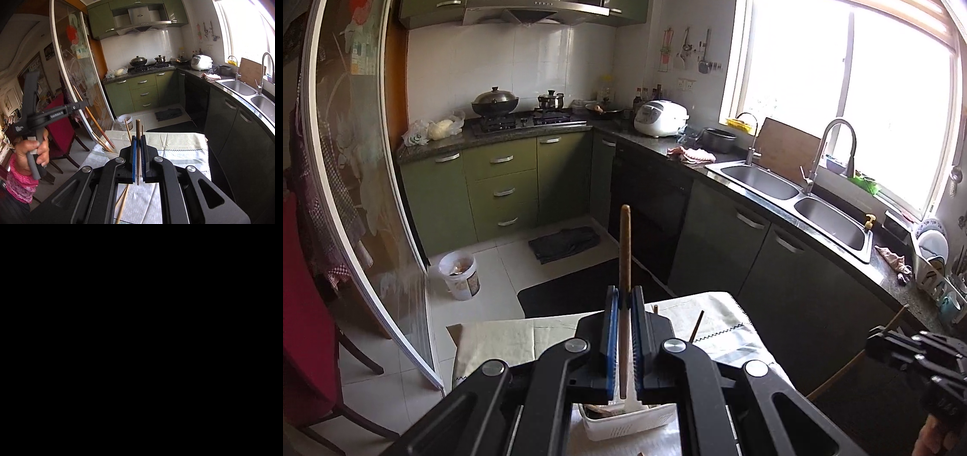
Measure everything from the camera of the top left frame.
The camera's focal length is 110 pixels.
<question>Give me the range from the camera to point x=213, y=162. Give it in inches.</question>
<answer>33.8 inches</answer>
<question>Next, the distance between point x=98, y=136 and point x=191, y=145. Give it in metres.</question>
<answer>1.088 metres</answer>
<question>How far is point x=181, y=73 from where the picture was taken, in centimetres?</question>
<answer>141.2 centimetres</answer>
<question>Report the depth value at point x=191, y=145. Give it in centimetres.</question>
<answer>43.7 centimetres</answer>
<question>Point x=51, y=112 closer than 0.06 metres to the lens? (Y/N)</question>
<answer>N</answer>
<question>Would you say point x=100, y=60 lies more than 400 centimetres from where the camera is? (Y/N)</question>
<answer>N</answer>
